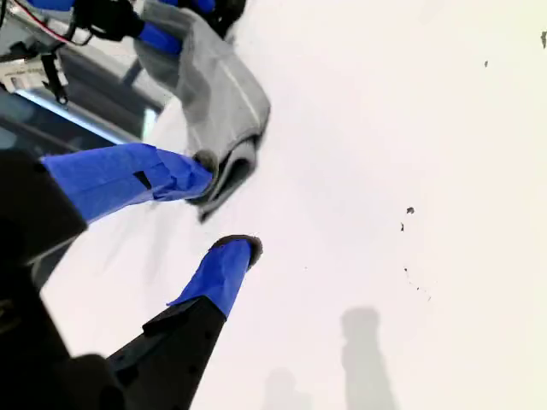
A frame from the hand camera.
Give me the range from the camera to the point at column 491, row 38.
roughly 0.175 m

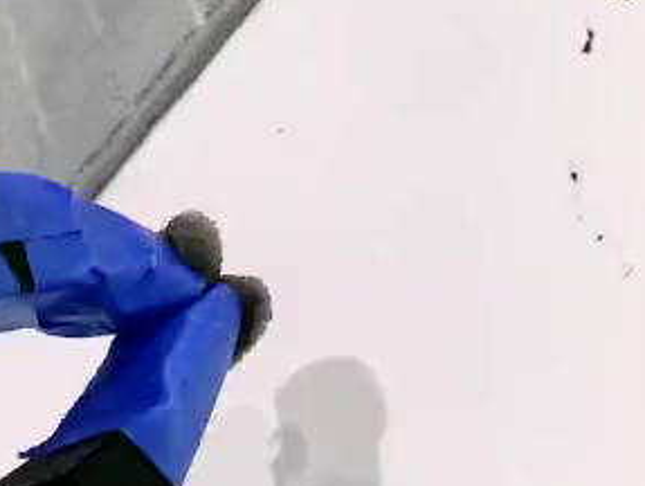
Give me the range from the camera to the point at column 68, row 358.
roughly 0.219 m

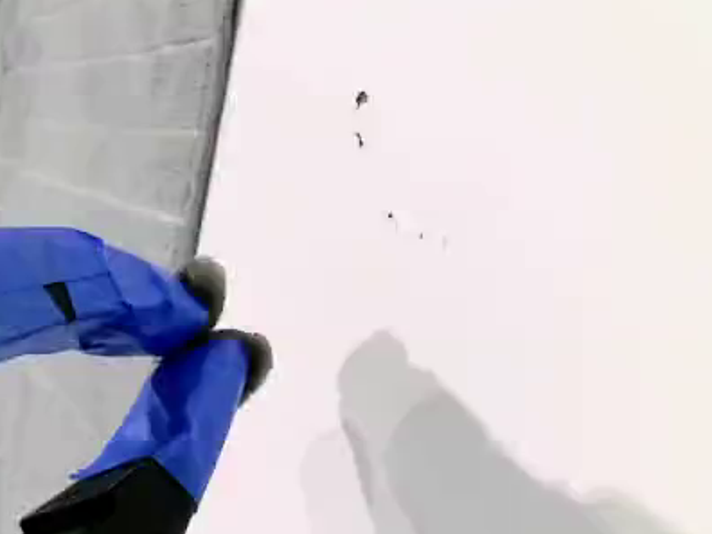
Give me the range from the camera to the point at column 168, row 205.
roughly 0.252 m

